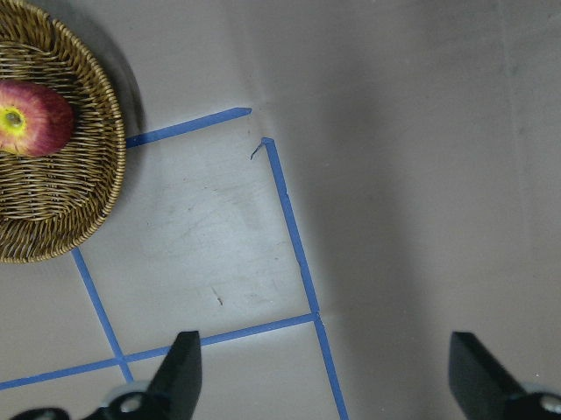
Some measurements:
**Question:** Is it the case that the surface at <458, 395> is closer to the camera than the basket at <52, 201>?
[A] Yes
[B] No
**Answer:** [A]

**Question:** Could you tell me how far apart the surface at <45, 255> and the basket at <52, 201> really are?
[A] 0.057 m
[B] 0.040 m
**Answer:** [A]

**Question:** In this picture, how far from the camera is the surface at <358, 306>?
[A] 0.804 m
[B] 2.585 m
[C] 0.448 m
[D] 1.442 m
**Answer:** [C]

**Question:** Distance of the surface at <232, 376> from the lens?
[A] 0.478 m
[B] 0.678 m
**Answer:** [A]

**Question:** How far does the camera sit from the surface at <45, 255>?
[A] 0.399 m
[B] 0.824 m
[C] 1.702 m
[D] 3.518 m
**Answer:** [A]

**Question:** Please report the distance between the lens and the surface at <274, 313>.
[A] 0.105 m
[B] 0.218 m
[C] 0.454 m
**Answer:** [C]

